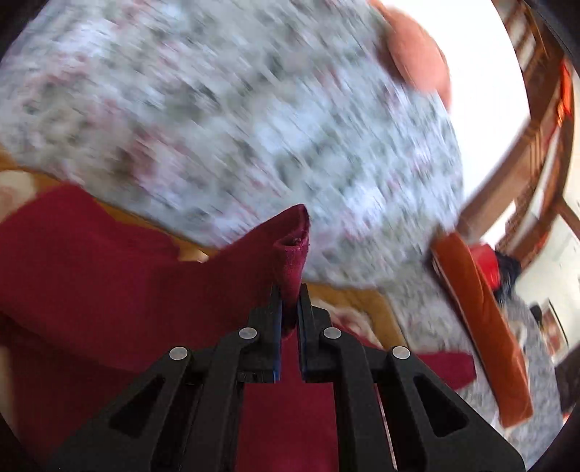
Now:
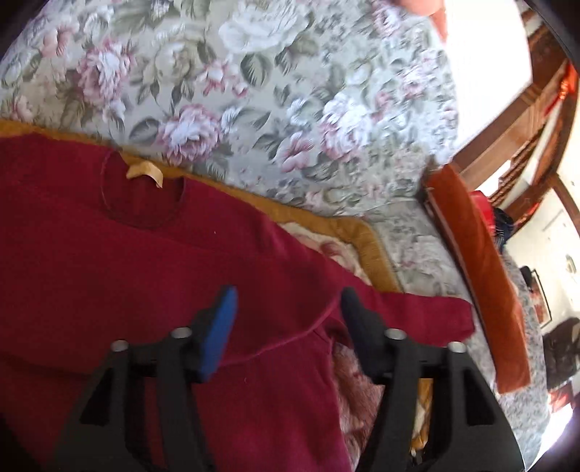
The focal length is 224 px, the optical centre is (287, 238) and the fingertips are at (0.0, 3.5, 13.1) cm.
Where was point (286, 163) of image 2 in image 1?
[312, 249]
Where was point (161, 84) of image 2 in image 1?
[209, 180]
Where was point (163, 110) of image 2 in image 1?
[211, 204]
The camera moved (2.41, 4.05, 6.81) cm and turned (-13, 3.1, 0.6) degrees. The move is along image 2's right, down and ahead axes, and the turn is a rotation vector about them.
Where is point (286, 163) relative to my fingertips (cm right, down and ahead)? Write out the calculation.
In image 1: (312, 249)
Lens distortion: small
With the camera's turn undone = (312, 249) rotated by (13, -3.1, -0.6) degrees = (300, 198)
Shift in y = 198 - 163 = 35 px
Pixels from centre = 198 - 238 = -40 px
Depth = (focal length * move down - pixels from centre * move ahead) / shift = (224 * 4.05 - (-40) * 6.81) / 35 = (907.2 - (-272.4)) / 35 = 1179.6 / 35 = 33.7 cm
Right of the camera: about -0.2 cm
Down from the camera: about -11.6 cm
From the fingertips = (right, down, depth) - fingertips = (-0.2, -11.6, 33.7) - (0.0, 3.5, 13.1) = (-0.2, -15.1, 20.6) cm
Between the fingers? no
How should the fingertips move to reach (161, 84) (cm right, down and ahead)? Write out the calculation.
In image 1: (209, 180)
Lens distortion: too large to triangulate
Depth by eye: about 18.4 cm
Right of the camera: about -14.6 cm
Down from the camera: about -17.8 cm
From the fingertips = (right, down, depth) - fingertips = (-14.6, -17.8, 18.4) - (0.0, 3.5, 13.1) = (-14.6, -21.3, 5.3) cm
Between the fingers? no
